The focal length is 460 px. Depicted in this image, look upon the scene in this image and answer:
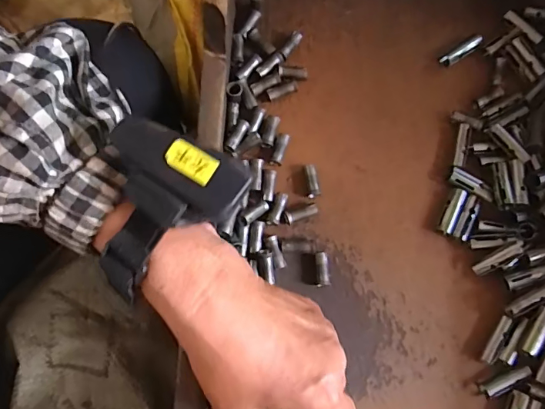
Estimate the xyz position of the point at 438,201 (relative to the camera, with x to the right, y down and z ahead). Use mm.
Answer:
(130, -2, 362)

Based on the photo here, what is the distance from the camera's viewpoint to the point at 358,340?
34.3 cm

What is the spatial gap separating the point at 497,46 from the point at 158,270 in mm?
330

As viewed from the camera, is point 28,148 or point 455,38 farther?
point 455,38

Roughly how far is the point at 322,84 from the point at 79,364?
28.1 centimetres

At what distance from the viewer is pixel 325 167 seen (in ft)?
1.216

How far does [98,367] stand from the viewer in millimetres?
324

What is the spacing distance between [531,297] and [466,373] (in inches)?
2.87

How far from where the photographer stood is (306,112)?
374mm

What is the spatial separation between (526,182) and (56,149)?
322mm

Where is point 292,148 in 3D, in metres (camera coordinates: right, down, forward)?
(0.016, -0.044, 0.365)

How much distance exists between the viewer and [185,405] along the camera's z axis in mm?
279

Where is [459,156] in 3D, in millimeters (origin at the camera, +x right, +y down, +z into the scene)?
(146, -38, 361)

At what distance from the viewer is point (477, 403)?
13.27 inches

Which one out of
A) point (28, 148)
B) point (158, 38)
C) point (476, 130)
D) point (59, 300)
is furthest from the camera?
point (158, 38)

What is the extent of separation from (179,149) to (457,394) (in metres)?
0.270

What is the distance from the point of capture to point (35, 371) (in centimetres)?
32.4

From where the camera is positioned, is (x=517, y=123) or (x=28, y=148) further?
(x=517, y=123)

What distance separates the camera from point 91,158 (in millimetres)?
243

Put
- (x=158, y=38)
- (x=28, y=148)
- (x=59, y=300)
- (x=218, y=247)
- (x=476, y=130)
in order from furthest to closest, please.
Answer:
(x=158, y=38), (x=476, y=130), (x=59, y=300), (x=218, y=247), (x=28, y=148)

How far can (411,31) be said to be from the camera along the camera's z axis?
15.70 inches

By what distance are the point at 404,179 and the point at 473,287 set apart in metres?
0.098

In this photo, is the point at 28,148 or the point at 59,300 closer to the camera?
the point at 28,148
